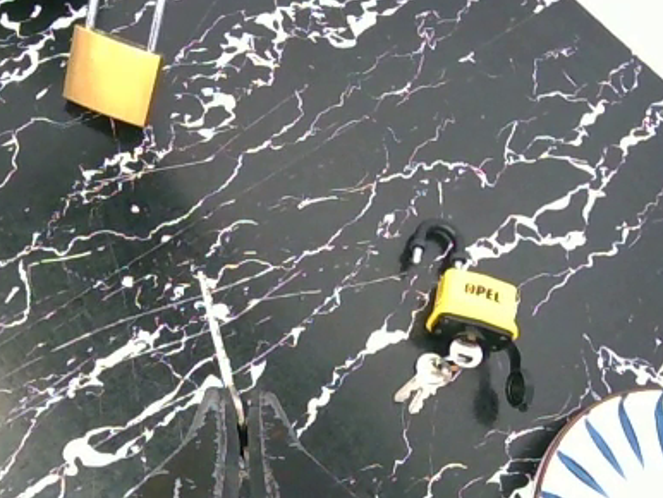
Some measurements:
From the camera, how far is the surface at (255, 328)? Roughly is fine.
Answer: Roughly 0.39 m.
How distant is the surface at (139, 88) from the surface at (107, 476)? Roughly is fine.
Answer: Around 0.23 m.
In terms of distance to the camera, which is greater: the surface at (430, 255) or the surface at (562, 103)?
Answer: It would be the surface at (562, 103).
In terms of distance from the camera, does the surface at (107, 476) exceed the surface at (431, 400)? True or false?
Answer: False
